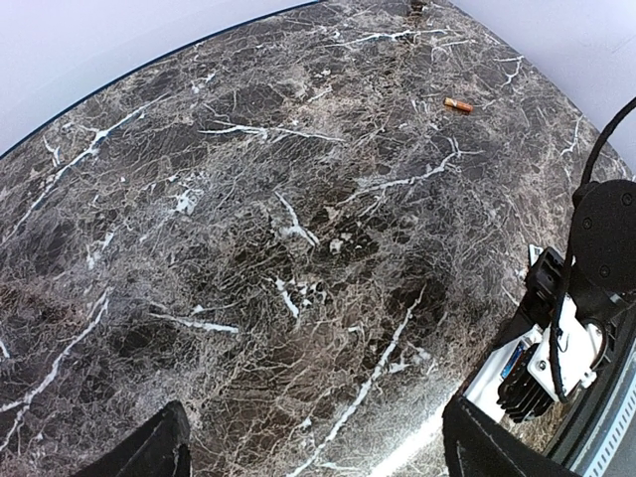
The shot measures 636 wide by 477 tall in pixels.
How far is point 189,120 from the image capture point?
37.6cm

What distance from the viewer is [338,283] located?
1.041 feet

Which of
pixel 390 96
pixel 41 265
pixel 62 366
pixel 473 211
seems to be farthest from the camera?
pixel 390 96

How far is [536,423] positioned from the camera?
274mm

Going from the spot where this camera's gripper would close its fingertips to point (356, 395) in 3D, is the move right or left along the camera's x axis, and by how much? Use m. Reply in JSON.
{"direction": "right", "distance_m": 0.039}

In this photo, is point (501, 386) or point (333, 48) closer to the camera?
point (501, 386)

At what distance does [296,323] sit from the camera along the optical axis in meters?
0.299

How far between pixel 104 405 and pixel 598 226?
38.8cm

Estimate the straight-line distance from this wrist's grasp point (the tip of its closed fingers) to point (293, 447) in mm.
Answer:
205

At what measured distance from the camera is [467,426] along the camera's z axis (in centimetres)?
7.5

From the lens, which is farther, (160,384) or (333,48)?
(333,48)

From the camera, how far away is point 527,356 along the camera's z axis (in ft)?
0.624

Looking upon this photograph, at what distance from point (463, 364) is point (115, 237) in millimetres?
372

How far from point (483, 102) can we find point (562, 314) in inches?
15.24

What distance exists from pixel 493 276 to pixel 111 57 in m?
0.576

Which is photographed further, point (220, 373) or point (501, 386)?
point (220, 373)

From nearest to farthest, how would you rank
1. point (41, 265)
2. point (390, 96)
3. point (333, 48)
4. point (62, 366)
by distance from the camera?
point (62, 366), point (41, 265), point (390, 96), point (333, 48)

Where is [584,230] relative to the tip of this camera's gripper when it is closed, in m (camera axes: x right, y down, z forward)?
(0.143, -0.059, 0.047)

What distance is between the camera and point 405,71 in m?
0.455

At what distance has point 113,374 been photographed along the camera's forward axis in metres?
0.260

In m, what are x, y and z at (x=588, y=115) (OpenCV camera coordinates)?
(0.585, -0.260, 0.513)

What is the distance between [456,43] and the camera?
51.5cm

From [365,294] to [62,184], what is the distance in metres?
0.365

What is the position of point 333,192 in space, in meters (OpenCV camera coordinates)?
(0.025, -0.050, 0.356)

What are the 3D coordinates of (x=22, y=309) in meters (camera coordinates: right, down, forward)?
(-0.305, 0.074, 0.267)

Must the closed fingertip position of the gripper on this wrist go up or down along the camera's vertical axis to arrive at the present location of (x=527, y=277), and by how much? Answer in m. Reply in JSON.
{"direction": "up", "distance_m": 0.025}

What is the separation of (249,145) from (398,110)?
0.659 ft
